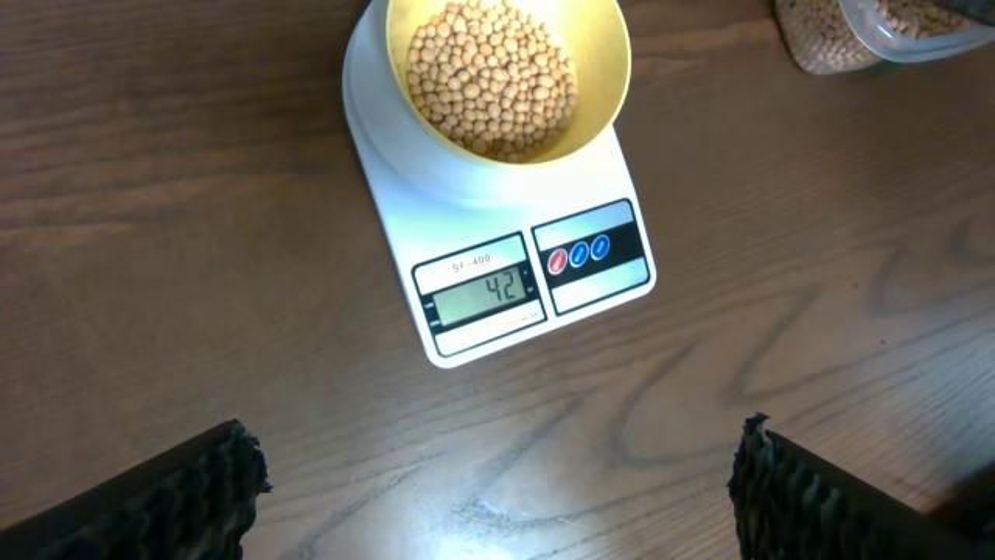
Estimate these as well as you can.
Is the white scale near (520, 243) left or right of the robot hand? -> right
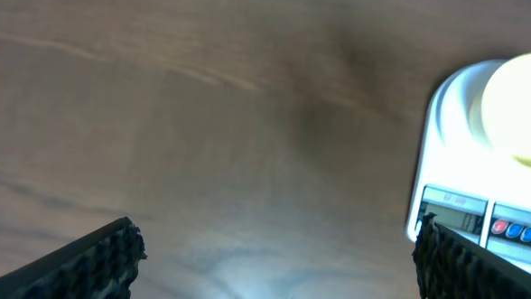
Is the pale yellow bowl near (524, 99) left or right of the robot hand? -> right
